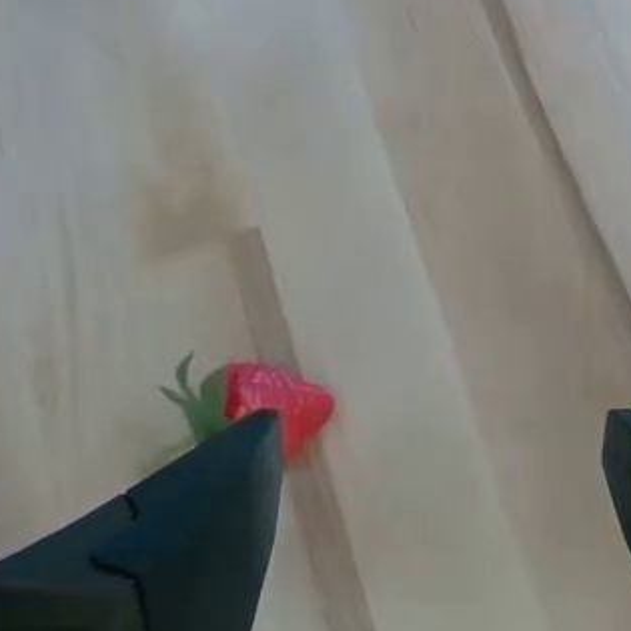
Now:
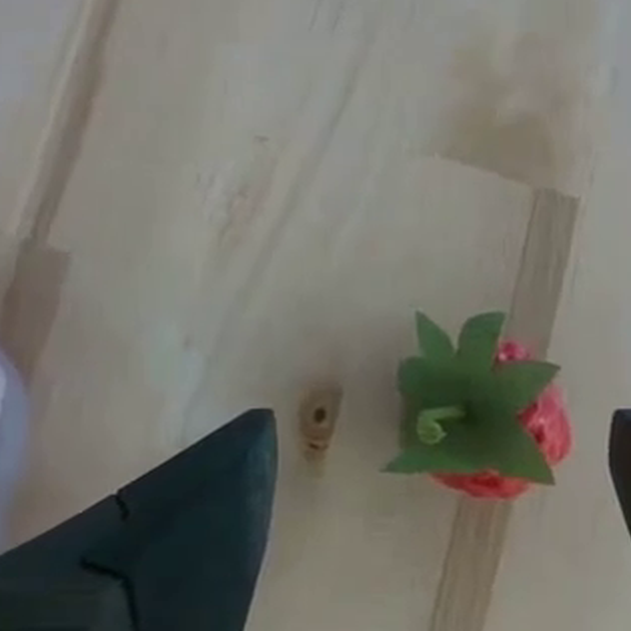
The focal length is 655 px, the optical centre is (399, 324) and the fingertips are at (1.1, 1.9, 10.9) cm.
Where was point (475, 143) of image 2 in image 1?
[171, 235]
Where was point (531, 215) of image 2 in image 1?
[232, 260]
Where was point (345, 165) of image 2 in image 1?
[95, 308]
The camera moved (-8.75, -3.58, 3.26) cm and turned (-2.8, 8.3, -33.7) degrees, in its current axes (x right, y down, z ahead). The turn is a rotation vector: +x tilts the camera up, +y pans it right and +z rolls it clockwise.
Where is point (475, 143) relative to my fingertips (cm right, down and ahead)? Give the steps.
Same point in image 1: (171, 235)
Lens distortion: small
Without the rotation = (171, 235) rotated by (2.8, -8.3, 33.7) degrees = (166, 50)
Shift in x = 166 - 475 = -309 px
Pixels from centre = 166 - 399 = -233 px
Depth = (focal length · move right - pixels from centre · move ahead) / shift = (655 · (-8.75) - (-233) · 3.26) / (-309) = (-5731.25 - (-759.58)) / (-309) = -4971.67 / (-309) = 16.1 cm
Right of the camera = (x - centre x) · depth / focal length = (475 - 399) · 16.1 / 655 = 1.9 cm
Down from the camera = (y - centre y) · depth / focal length = (143 - 324) · 16.1 / 655 = -4.4 cm
From the fingertips = (right, down, depth) - fingertips = (1.9, -4.4, 16.1) - (1.1, 1.9, 10.9) = (0.8, -6.3, 5.2) cm
Is that point where the fingertips would close? no
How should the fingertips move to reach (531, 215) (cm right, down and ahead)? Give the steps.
Same point in image 1: (232, 260)
Lens distortion: small
Without the rotation = (232, 260) rotated by (2.8, -8.3, 33.7) degrees = (208, 111)
Shift in x = 208 - 531 = -323 px
Pixels from centre = 208 - 399 = -191 px
Depth = (focal length · move right - pixels from centre · move ahead) / shift = (655 · (-8.75) - (-191) · 3.26) / (-323) = (-5731.25 - (-622.66)) / (-323) = -5108.59 / (-323) = 15.8 cm
Right of the camera = (x - centre x) · depth / focal length = (531 - 399) · 15.8 / 655 = 3.2 cm
Down from the camera = (y - centre y) · depth / focal length = (215 - 324) · 15.8 / 655 = -2.6 cm
From the fingertips = (right, down, depth) - fingertips = (3.2, -2.6, 15.8) - (1.1, 1.9, 10.9) = (2.1, -4.5, 4.9) cm
Is that point where the fingertips would close? no
